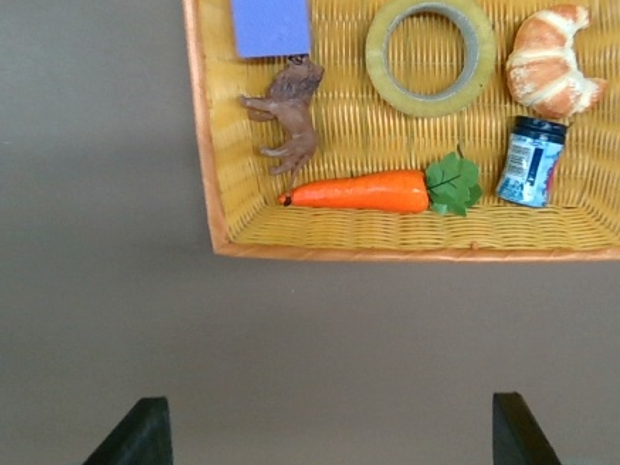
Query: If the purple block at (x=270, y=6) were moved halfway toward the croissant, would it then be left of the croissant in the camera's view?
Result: Yes.
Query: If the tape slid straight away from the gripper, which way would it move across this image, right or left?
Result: Right.
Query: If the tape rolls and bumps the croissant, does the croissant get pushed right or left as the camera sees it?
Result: Right.
